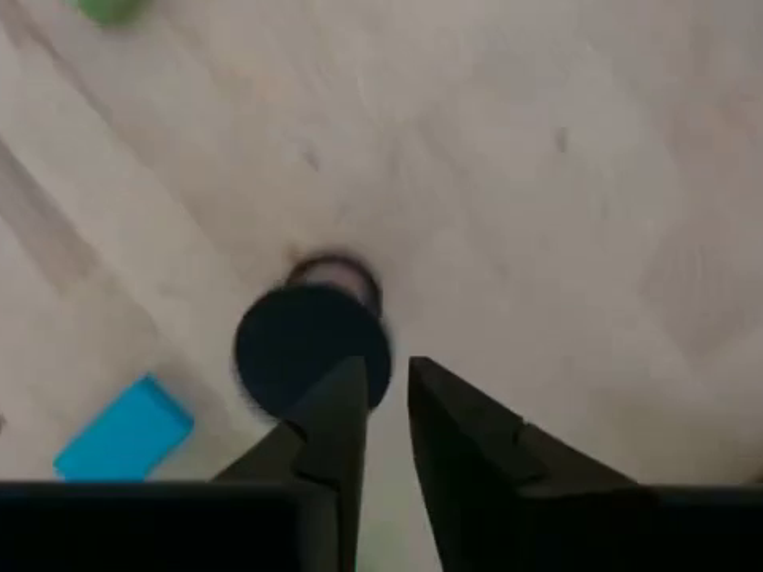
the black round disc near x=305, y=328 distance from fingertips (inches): 2
